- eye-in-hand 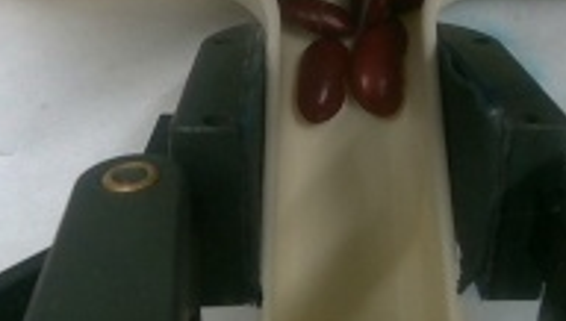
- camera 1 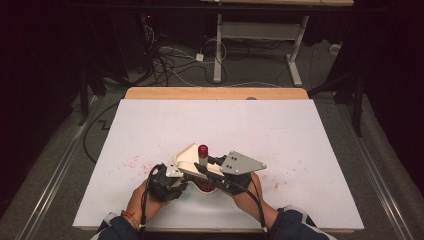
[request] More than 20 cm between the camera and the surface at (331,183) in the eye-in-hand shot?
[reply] nope
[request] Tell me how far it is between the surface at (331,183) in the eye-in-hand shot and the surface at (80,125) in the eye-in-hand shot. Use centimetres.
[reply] 4.9 cm
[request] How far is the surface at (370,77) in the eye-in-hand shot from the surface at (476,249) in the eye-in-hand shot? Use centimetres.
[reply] 3.4 cm
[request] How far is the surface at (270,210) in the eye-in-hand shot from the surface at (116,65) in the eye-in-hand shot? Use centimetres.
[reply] 4.8 cm
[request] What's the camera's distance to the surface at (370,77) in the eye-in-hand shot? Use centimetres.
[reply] 10.1 cm
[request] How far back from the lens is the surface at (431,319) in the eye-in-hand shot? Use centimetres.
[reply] 9.4 cm
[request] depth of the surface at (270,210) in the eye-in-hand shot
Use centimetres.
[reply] 9.3 cm
